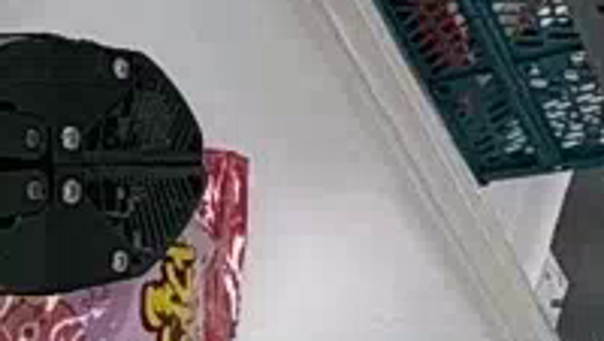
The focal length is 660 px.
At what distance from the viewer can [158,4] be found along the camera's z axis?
0.30 metres

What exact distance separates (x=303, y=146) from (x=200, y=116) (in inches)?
2.63

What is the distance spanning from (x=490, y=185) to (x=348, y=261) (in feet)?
0.62

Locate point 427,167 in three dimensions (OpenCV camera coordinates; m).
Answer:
(0.080, -0.002, 0.408)

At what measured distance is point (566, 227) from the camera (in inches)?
95.96

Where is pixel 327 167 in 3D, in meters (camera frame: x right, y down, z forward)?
(0.016, -0.002, 0.367)

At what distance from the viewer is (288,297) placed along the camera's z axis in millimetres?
335

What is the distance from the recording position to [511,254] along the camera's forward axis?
431 millimetres

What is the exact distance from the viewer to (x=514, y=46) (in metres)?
0.39

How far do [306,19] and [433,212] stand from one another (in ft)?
0.51

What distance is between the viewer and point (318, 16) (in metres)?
0.37

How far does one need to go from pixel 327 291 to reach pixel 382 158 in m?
0.09

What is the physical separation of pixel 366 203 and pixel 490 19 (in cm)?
13.3

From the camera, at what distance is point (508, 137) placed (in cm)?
44.5

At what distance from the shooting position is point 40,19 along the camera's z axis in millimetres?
262

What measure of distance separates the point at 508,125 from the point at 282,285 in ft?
0.67

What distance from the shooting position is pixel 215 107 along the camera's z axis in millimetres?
316

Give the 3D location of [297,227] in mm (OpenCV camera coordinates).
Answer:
(-1, 30, 345)
